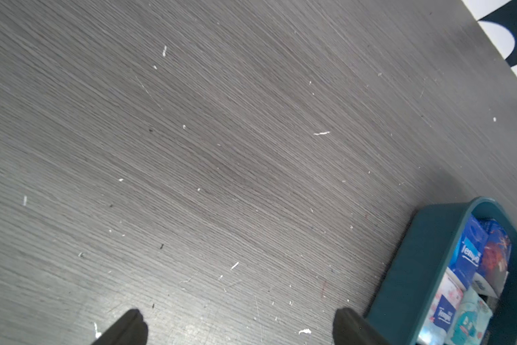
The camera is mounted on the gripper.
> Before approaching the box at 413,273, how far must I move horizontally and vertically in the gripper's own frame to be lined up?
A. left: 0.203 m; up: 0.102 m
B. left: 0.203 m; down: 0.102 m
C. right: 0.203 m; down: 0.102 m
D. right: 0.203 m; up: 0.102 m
C. right: 0.203 m; down: 0.102 m
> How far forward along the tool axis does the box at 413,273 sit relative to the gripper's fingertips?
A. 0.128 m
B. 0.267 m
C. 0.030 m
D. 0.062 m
A. 0.128 m
